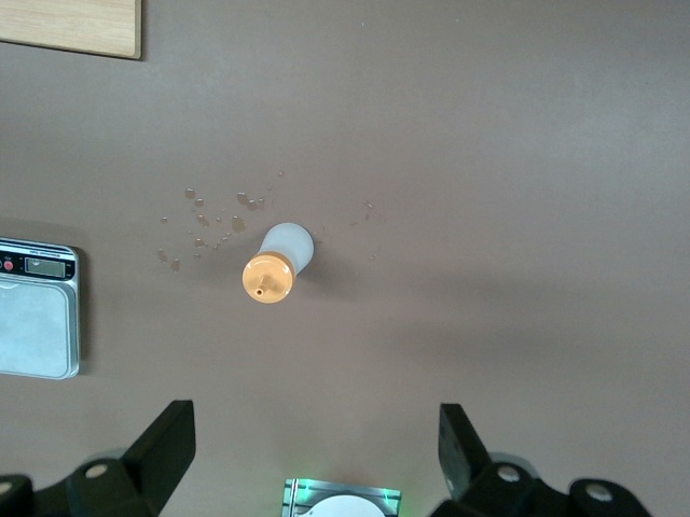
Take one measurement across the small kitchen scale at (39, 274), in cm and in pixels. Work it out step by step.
Actual size ≈ 19.6 cm
Edge pixels: (39, 242), (39, 376)
Size in pixels = 376 - 242 = 134 px
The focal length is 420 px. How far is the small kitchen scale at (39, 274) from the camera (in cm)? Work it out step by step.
Distance from the camera = focal length · actual size / size in pixels = 420 · 19.6 / 134 = 61.4 cm
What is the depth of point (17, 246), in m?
0.572
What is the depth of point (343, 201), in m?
0.578
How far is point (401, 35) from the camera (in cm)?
52.6
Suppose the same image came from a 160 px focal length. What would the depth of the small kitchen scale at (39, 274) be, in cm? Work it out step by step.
Distance from the camera = focal length · actual size / size in pixels = 160 · 19.6 / 134 = 23.4 cm
